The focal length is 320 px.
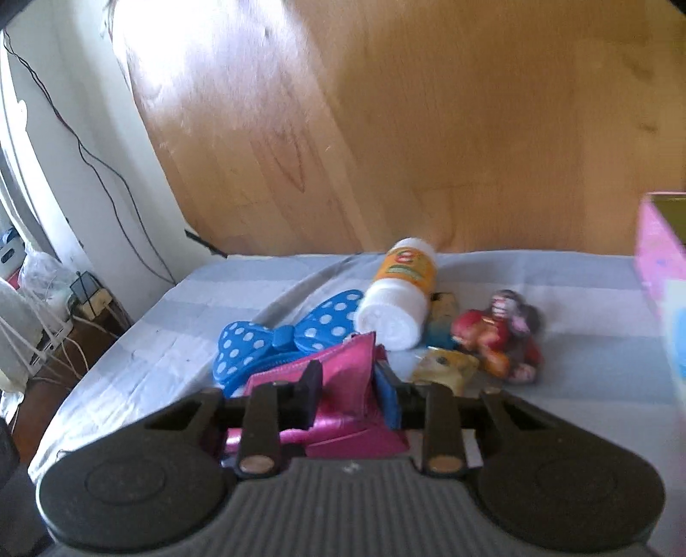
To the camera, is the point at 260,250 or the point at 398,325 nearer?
the point at 398,325

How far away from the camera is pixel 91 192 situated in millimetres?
474

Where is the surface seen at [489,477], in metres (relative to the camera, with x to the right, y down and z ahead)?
(0.026, 0.034, 0.050)

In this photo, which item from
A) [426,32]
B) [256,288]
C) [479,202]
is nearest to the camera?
[426,32]

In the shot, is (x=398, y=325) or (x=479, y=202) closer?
(x=398, y=325)

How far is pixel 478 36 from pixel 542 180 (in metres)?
0.15

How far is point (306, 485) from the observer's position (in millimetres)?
51

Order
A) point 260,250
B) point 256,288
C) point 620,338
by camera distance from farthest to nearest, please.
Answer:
point 260,250
point 256,288
point 620,338

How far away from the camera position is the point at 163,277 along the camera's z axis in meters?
0.63

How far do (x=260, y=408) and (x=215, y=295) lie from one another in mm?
384

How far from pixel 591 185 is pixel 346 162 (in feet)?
0.83

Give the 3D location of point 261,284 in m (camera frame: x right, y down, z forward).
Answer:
(-0.115, -0.016, 0.402)

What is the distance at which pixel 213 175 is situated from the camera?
0.41 meters

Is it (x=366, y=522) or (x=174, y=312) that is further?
(x=174, y=312)

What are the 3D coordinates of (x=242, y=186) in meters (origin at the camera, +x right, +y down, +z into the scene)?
(-0.148, -0.151, 0.400)

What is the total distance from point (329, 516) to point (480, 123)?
29.9 centimetres

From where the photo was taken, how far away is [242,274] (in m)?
0.45

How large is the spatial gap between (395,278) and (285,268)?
21.7 centimetres

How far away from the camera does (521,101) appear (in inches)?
8.22

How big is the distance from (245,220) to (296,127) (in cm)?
18.3

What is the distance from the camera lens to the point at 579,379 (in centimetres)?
15.6

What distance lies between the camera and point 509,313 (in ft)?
0.58

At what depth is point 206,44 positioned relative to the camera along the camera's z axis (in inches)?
10.35
